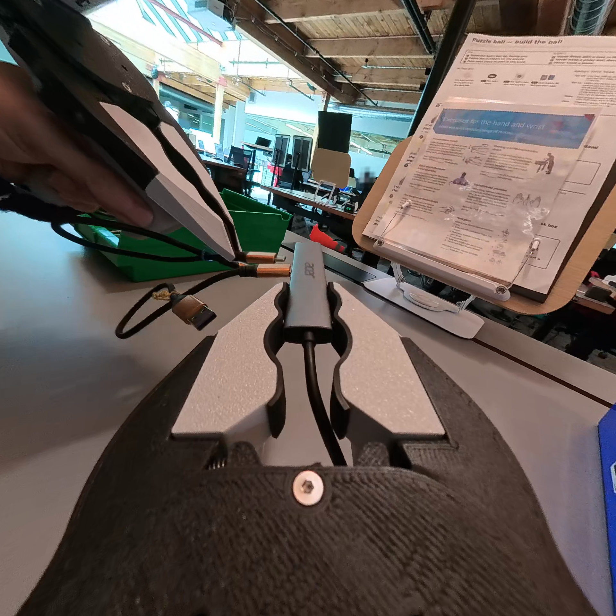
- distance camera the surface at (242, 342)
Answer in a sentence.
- The distance from the camera to the surface at (242, 342) is 90mm.
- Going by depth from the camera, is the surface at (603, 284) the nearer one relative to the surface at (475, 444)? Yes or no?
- no
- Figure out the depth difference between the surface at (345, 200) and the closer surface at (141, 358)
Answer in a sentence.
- Depth-wise, the surface at (345, 200) exceeds the surface at (141, 358) by 2165mm.
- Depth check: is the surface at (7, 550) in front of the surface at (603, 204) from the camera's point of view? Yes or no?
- yes
